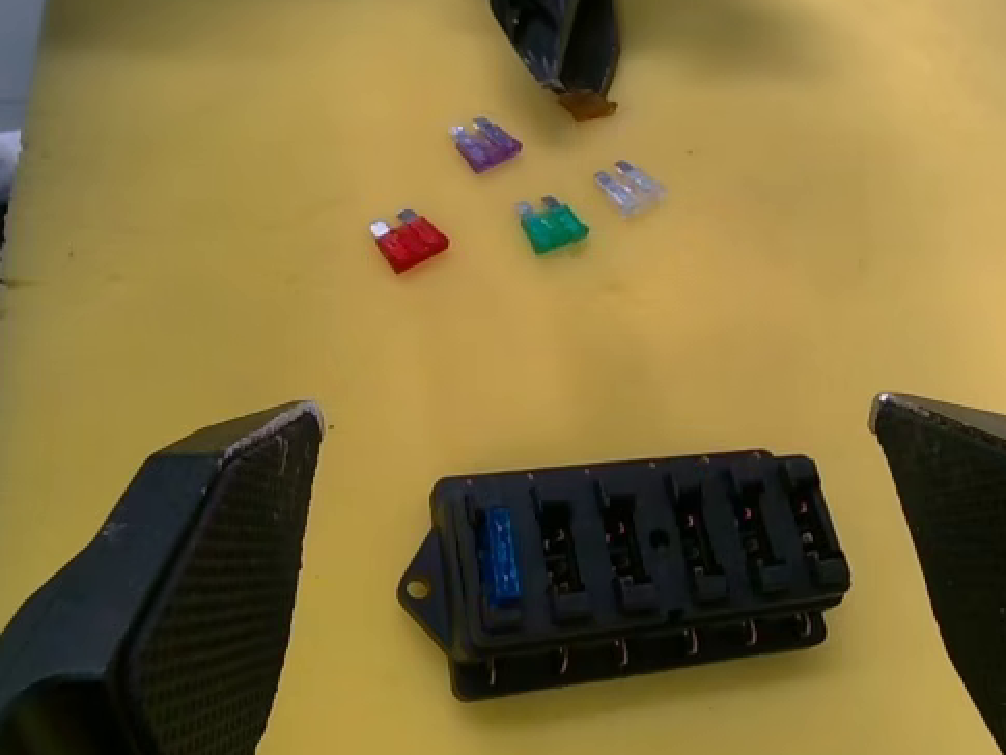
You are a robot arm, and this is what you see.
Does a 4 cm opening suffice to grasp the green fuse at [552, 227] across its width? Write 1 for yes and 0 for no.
1
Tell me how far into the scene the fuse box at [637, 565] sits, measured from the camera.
18.0 cm.
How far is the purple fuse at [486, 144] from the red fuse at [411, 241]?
4.8 cm.
